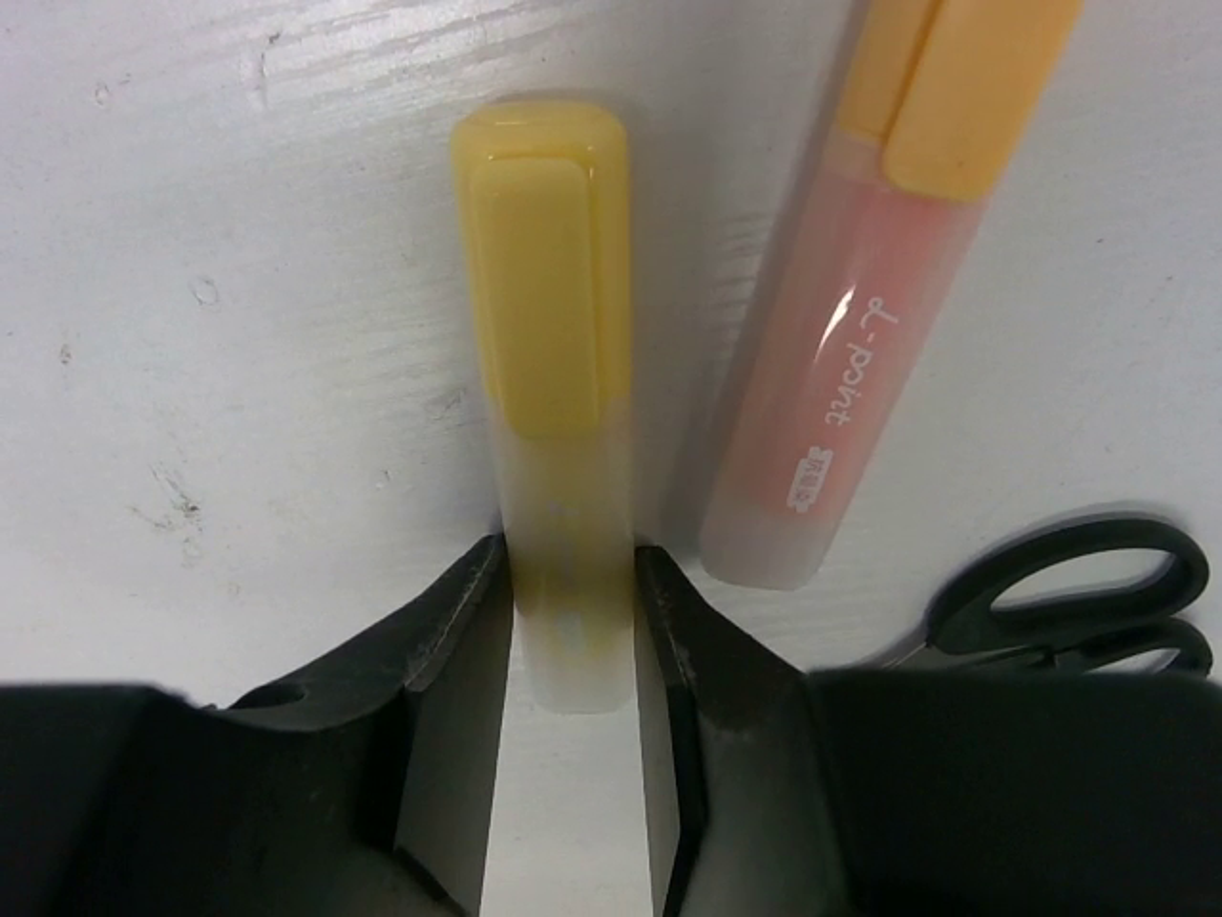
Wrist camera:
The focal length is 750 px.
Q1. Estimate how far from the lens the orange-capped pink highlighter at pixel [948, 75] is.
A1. approx. 0.087 meters

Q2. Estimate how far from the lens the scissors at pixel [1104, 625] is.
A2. approx. 0.152 meters

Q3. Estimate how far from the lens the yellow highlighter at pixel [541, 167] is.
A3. approx. 0.088 meters

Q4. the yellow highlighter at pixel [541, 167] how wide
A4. approx. 0.021 meters

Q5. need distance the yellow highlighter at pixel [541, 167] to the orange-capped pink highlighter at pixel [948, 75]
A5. approx. 0.049 meters

